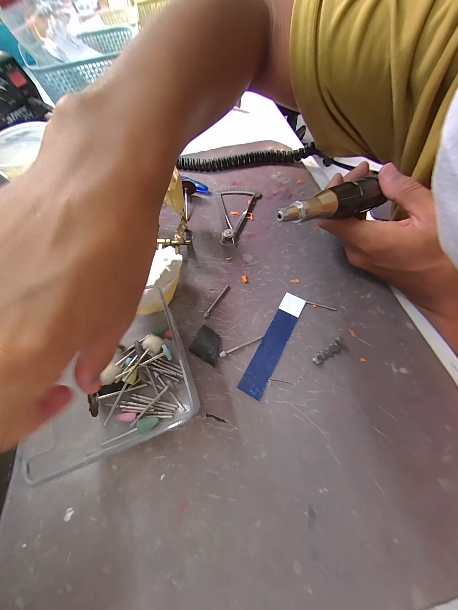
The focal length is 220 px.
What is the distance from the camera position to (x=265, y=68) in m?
0.197

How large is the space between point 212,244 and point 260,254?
0.187 ft

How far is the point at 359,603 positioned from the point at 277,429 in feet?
0.318

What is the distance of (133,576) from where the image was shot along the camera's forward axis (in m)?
0.140

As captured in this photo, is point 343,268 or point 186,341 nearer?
point 186,341

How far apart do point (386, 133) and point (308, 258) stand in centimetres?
14.0

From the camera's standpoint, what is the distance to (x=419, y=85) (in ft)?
0.552

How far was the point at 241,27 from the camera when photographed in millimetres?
158

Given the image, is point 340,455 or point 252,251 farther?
point 252,251

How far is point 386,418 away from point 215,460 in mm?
135

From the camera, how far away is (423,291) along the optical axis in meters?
0.186

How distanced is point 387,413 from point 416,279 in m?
0.112

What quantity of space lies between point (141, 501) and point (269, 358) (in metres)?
0.140

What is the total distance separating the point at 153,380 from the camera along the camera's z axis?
0.609 ft

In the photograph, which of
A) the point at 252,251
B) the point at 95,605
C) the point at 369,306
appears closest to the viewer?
the point at 95,605

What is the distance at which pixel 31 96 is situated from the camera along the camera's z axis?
37.0 cm

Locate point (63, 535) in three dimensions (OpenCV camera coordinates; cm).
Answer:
(-11.2, 15.5, 14.8)

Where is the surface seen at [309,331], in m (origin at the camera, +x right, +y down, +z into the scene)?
(0.075, 0.024, 0.204)

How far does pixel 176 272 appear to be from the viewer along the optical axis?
200 mm

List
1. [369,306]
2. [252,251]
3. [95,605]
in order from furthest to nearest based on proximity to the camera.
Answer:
[252,251] > [369,306] > [95,605]

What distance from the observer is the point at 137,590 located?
0.450 feet

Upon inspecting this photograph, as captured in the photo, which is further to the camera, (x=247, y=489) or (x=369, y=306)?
(x=369, y=306)

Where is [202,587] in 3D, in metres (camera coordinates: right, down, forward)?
(-0.017, 0.177, 0.137)
